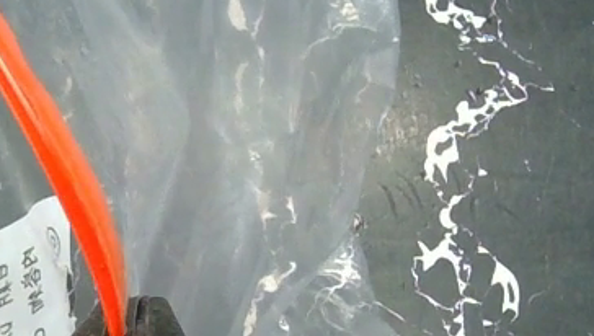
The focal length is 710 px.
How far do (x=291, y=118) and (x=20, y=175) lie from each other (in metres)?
0.142

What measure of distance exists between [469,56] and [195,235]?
163 millimetres

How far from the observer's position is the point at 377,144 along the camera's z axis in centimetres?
37.0

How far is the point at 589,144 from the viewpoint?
383 mm

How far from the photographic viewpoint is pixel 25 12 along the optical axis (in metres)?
0.348

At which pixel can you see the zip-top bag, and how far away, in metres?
[255,75], 0.365 metres

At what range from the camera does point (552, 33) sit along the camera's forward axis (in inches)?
15.11

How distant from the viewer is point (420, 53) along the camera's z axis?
37.6cm

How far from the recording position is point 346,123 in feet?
1.211

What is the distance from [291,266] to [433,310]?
0.074 meters

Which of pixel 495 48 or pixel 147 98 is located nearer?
pixel 147 98

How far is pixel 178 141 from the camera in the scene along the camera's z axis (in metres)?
0.357

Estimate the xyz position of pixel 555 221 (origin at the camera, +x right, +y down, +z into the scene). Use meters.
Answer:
(0.125, 0.027, 0.379)

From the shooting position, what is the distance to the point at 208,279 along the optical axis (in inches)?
13.96

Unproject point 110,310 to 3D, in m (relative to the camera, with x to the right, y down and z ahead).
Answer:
(-0.033, 0.026, 0.122)

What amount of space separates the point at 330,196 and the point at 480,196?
0.243 ft
